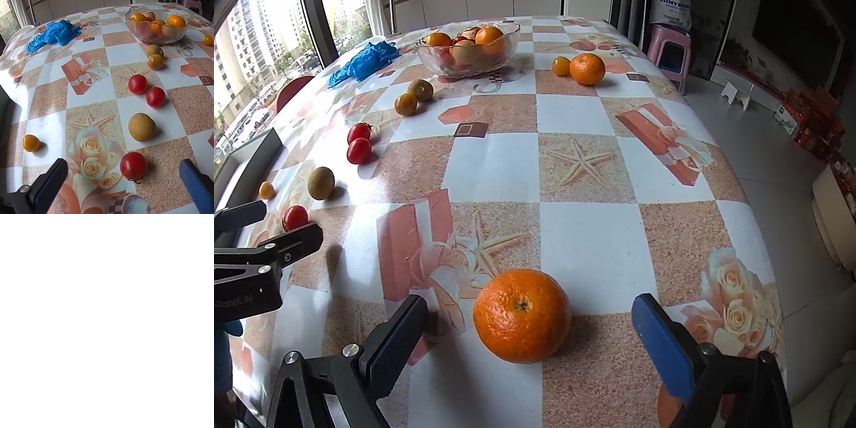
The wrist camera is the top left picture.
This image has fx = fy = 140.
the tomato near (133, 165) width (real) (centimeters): 2.3
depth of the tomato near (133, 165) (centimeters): 10.7
